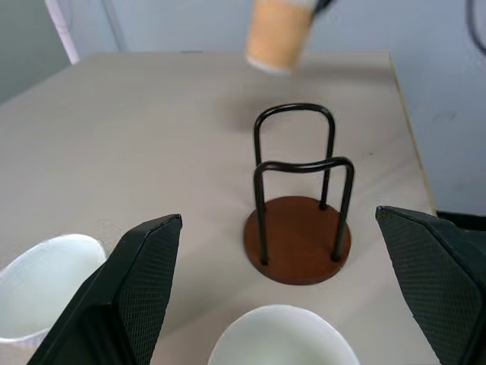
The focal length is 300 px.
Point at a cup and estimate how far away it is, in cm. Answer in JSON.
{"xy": [41, 280], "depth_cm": 19.8}
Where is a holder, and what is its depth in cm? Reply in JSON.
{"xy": [296, 236], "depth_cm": 26.4}
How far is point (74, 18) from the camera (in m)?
0.832
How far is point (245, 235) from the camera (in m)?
0.270
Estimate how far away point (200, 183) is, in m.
0.342
